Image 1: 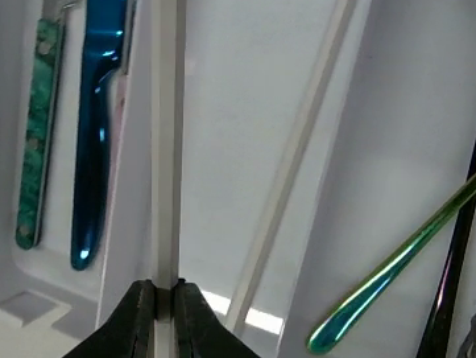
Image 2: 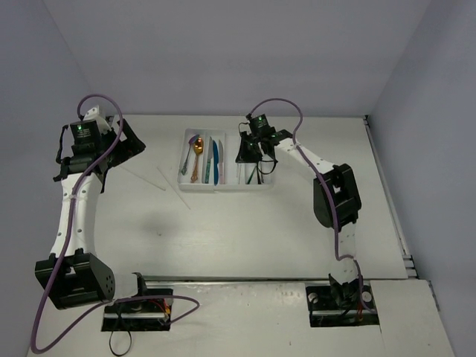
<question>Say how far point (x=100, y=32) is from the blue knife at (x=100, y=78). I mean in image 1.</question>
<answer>~20mm</answer>
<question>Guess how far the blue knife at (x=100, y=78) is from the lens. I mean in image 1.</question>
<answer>~232mm</answer>
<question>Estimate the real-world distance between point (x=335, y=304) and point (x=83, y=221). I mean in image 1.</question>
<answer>~123mm</answer>
